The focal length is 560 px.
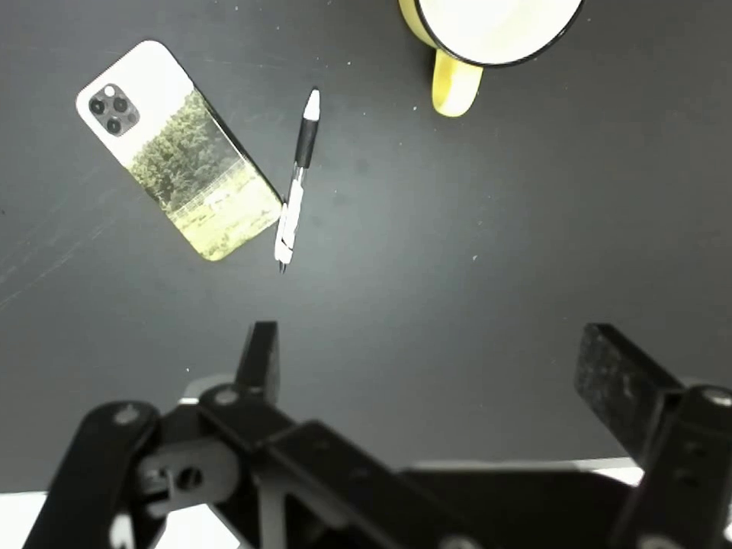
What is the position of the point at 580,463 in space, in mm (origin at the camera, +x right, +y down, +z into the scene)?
(212, 187, 570)

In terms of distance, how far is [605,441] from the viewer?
564mm

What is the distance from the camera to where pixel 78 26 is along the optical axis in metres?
0.35

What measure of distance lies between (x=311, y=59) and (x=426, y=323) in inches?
9.08

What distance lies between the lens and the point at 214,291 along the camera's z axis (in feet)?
1.46

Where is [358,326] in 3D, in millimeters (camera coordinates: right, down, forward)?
(-7, 44, 474)

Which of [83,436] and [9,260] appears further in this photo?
[9,260]

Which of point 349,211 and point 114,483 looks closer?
point 114,483

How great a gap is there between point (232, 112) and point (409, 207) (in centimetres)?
14.8

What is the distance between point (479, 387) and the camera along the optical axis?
20.34 inches

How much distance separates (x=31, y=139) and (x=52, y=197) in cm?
4.2

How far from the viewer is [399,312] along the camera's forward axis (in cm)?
47.3

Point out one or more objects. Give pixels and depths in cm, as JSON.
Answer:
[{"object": "phone", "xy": [187, 152], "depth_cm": 38.7}]

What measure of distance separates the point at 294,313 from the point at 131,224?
14.6 centimetres

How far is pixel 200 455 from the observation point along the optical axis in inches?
4.33

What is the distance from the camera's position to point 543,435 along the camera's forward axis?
551mm

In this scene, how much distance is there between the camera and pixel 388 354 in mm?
489

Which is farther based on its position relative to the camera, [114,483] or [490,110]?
[490,110]
